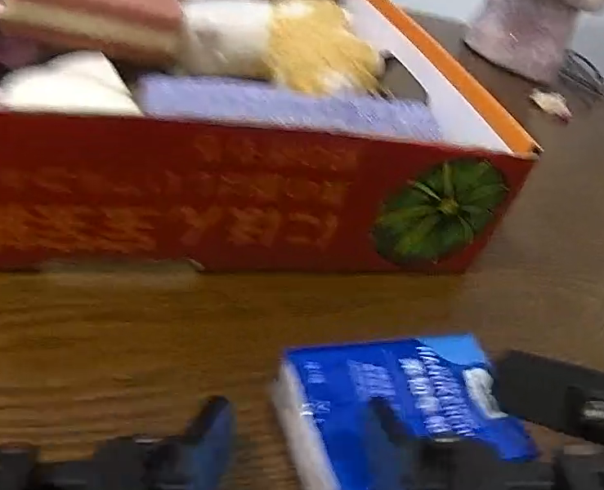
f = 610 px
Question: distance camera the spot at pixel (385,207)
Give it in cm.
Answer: 23.7

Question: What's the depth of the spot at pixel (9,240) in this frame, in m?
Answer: 0.197

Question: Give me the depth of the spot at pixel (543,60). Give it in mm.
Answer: 567

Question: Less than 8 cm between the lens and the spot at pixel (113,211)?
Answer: No

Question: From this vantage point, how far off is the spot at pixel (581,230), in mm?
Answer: 362

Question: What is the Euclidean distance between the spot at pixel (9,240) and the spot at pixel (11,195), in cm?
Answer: 2.1

